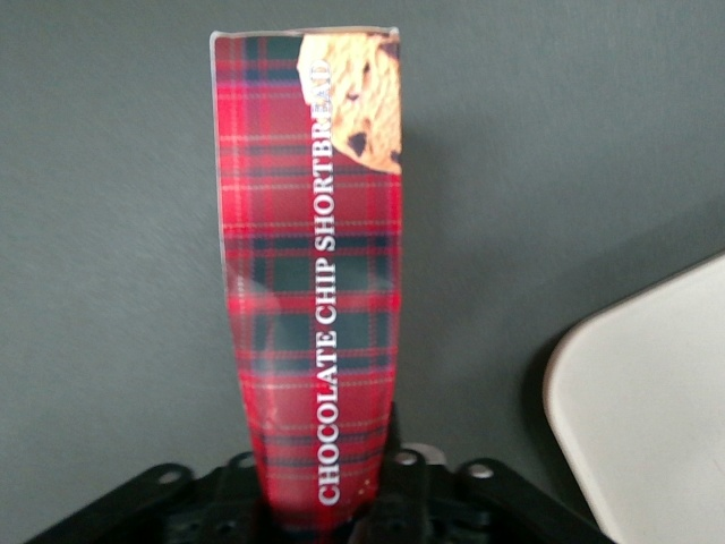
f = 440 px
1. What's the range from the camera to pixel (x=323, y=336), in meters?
Approx. 0.088 m
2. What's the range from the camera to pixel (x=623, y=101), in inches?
Approx. 6.7 in
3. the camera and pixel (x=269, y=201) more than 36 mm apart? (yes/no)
Yes
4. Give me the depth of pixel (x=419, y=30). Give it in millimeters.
Approx. 169 mm
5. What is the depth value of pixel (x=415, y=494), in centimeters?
Approx. 9.6 cm
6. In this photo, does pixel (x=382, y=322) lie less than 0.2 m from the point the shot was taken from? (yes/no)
Yes
